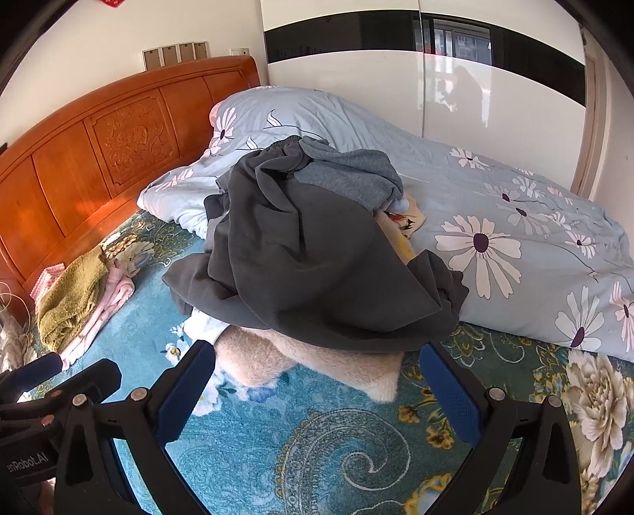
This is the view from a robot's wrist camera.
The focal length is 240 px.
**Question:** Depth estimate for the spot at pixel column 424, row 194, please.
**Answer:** 0.546 m

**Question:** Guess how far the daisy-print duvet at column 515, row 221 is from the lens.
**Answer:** 0.428 m

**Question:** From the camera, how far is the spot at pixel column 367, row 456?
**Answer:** 0.220 m

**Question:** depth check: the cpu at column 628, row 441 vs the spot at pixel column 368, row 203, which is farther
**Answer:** Not found

